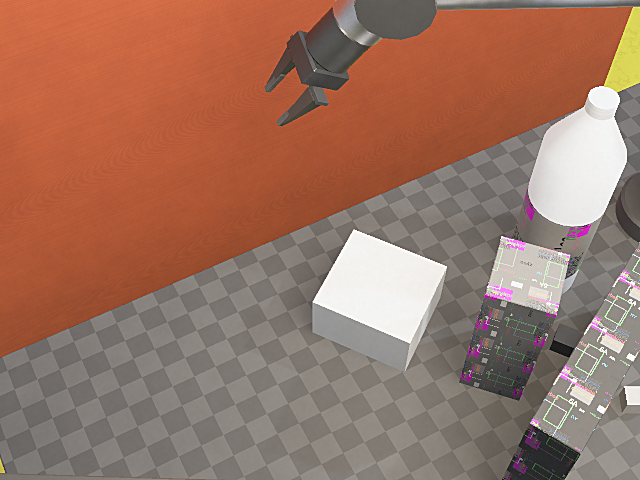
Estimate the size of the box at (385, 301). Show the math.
Real size ≈ 12.9 cm
Edges: (327, 276), (428, 320)
Size in pixels = √((428 - 327)² + (320 - 276)²) = 110 px
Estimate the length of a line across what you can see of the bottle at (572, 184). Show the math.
Real size ≈ 8.5 cm
Edges: (534, 168), (608, 200)
Size in pixels = √((608 - 534)² + (200 - 168)²) = 81 px
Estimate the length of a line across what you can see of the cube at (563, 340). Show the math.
Real size ≈ 3.3 cm
Edges: (559, 353), (569, 327)
Size in pixels = √((569 - 559)² + (353 - 327)²) = 28 px
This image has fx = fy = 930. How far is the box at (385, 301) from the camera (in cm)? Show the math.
Distance from the camera = focal length × real size / size in pixels = 930 × 12.9 / 110 = 109.1 cm
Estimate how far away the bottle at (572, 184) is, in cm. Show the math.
Distance from the camera = focal length × real size / size in pixels = 930 × 8.5 / 81 = 97.6 cm
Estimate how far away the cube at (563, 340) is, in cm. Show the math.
Distance from the camera = focal length × real size / size in pixels = 930 × 3.3 / 28 = 109.6 cm
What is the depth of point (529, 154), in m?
1.266
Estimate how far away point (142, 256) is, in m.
1.603
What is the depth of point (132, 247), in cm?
156.9
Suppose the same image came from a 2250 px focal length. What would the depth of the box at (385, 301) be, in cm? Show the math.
Distance from the camera = focal length × real size / size in pixels = 2250 × 12.9 / 110 = 263.9 cm
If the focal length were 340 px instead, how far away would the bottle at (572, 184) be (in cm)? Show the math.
Distance from the camera = focal length × real size / size in pixels = 340 × 8.5 / 81 = 35.7 cm
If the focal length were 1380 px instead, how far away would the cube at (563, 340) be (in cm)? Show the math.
Distance from the camera = focal length × real size / size in pixels = 1380 × 3.3 / 28 = 162.6 cm
